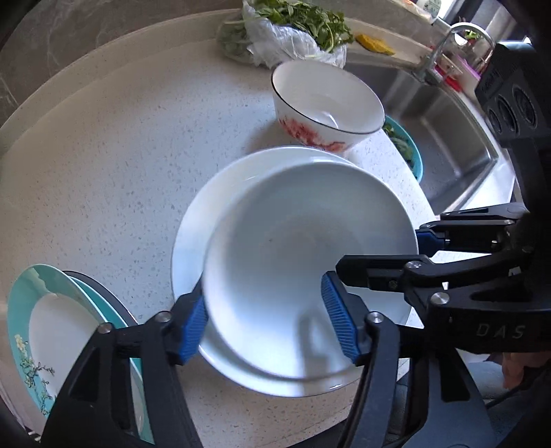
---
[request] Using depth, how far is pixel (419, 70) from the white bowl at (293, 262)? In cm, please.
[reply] 89.8 centimeters
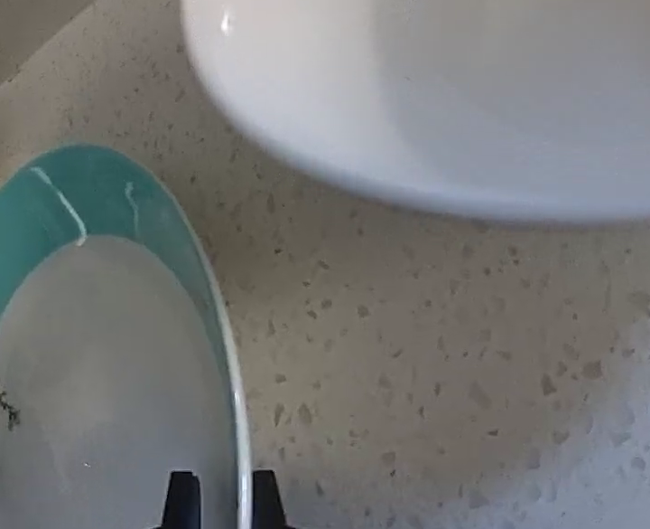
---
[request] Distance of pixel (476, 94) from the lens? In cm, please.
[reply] 12.0 centimeters
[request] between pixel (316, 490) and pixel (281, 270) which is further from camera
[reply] pixel (281, 270)
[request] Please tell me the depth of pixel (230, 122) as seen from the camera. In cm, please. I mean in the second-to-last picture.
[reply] 24.8 centimeters
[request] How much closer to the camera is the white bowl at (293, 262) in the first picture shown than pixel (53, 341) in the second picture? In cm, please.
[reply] 4.7 centimeters
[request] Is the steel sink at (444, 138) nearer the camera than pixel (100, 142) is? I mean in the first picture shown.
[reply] nope
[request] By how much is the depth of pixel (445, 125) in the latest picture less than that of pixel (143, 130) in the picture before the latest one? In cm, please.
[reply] 11.0 centimeters
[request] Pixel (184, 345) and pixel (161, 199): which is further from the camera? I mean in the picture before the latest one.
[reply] pixel (161, 199)
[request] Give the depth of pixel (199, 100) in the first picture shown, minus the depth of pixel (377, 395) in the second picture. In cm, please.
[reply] 14.2 centimeters
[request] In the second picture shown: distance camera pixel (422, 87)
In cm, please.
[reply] 12.6 centimeters
